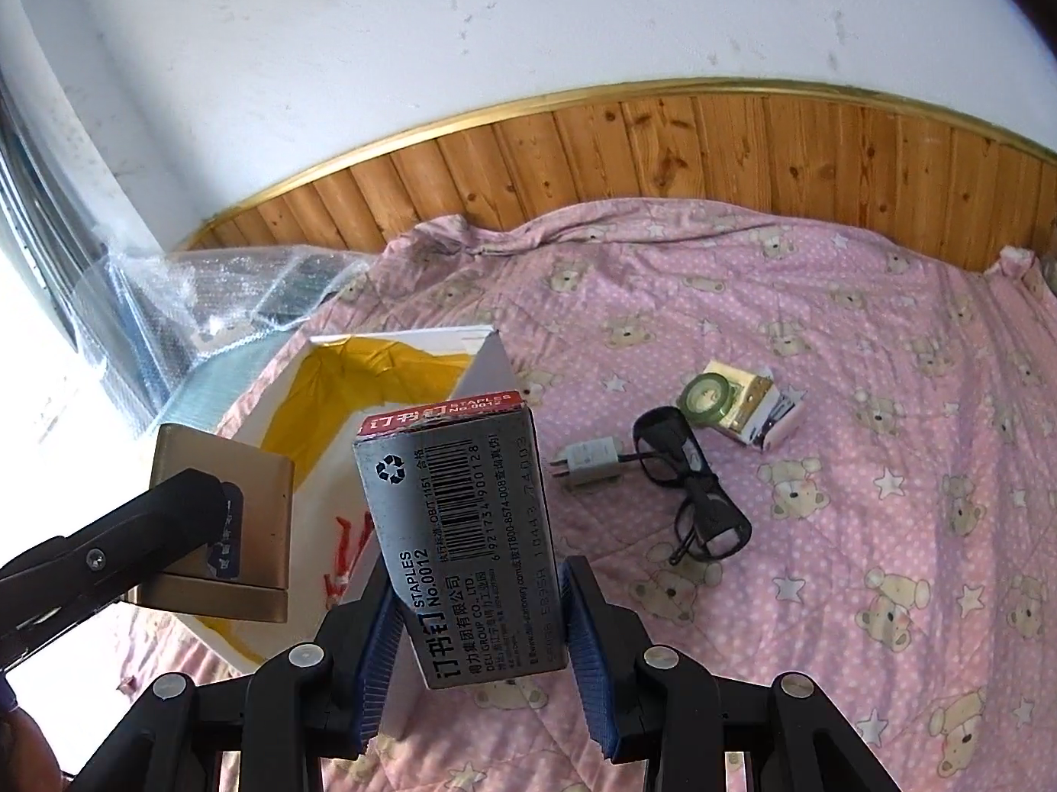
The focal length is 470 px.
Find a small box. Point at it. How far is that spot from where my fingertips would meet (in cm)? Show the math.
Where the fingertips would meet: at (481, 574), depth ≈ 12.9 cm
Small box: at (452, 484), depth ≈ 9.6 cm
Forward = object depth - fingertip depth = 9.6 - 12.9 = -3.3 cm
Right of the fingertips ≈ -0.6 cm
Down from the fingertips ≈ -2.8 cm
Straight-line distance = sqrt(forward^2 + right^2 + down^2) = sqrt((-3.3)^2 + (-0.6)^2 + (-2.8)^2) = 4.4 cm
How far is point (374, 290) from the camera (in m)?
0.688
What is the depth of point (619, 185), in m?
0.558
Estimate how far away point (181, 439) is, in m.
0.113
